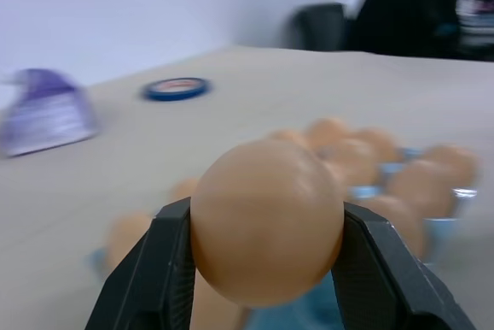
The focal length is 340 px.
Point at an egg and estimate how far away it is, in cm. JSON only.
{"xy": [267, 208], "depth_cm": 8.1}
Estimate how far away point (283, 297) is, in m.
0.085
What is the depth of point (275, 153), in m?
0.089
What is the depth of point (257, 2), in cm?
89.3
